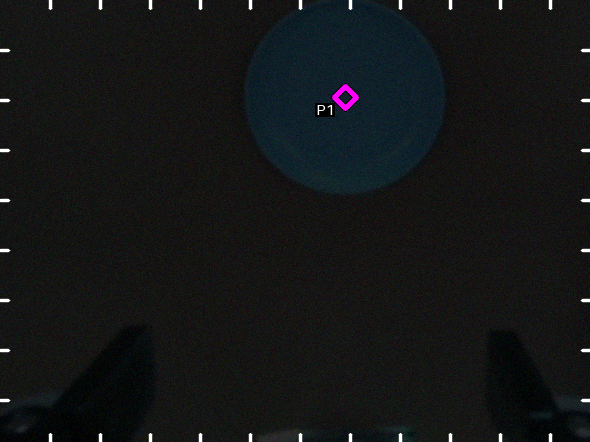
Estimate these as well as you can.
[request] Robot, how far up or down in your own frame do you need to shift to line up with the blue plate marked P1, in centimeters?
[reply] Up: 5.1 cm
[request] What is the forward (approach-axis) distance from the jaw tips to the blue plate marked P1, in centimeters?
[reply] 43.1 cm
